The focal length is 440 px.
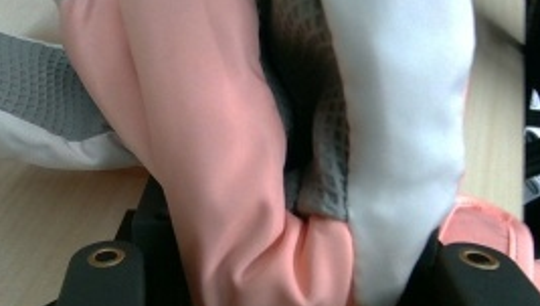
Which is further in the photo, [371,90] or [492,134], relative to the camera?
[492,134]

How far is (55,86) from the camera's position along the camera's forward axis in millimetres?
83

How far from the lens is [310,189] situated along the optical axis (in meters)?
0.072

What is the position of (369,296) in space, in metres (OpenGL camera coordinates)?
(0.016, -0.023, -0.072)

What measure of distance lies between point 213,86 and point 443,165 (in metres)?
0.037

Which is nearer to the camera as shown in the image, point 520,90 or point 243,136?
point 243,136

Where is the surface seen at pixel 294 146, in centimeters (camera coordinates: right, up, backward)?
(0.4, 0.1, -7.8)

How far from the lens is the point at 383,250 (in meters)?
0.071

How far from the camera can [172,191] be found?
0.069 m

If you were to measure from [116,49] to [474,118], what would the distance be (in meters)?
0.236

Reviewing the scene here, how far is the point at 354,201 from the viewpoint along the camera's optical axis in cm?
6.9

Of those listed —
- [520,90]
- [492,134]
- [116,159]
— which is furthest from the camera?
[520,90]

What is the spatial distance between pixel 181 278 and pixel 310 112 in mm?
37

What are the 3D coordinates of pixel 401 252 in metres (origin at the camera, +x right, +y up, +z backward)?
(0.021, -0.016, -0.072)

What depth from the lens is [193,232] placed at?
0.225 ft

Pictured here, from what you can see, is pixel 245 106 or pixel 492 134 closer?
pixel 245 106

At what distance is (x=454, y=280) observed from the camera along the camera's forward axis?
7.0 cm

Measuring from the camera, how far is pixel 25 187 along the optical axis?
0.116 metres

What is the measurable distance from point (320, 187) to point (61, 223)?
83 millimetres

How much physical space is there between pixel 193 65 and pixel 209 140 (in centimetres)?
1.1

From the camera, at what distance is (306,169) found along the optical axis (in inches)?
2.97

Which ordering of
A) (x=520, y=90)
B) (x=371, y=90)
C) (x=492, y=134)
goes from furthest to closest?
1. (x=520, y=90)
2. (x=492, y=134)
3. (x=371, y=90)
